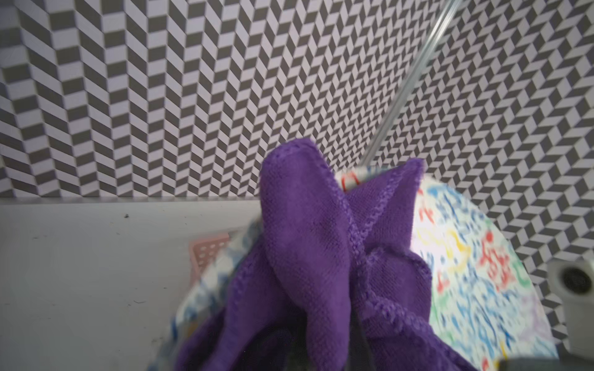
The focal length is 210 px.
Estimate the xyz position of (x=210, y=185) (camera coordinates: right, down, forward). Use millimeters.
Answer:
(-250, -8, 560)

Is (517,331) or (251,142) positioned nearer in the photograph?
(517,331)

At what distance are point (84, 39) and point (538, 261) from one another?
97.7 centimetres

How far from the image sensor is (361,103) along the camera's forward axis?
0.66 m

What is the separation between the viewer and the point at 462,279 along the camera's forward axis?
6.01 inches

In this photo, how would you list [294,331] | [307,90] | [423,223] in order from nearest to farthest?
1. [294,331]
2. [423,223]
3. [307,90]

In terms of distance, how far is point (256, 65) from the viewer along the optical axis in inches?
17.03

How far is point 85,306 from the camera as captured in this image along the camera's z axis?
0.30 meters

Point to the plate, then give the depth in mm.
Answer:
(476, 273), 157 mm

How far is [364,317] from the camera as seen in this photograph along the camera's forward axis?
8.1cm

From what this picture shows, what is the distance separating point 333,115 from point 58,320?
665 mm

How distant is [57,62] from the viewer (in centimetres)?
30.1

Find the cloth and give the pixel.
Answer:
(321, 257)

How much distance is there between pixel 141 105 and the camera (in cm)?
37.9

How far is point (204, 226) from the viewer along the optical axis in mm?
489

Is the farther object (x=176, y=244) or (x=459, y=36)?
(x=459, y=36)

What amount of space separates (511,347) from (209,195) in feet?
1.96

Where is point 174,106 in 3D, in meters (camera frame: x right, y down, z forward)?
(-0.253, -0.152, 0.407)

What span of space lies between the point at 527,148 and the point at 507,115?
90 millimetres
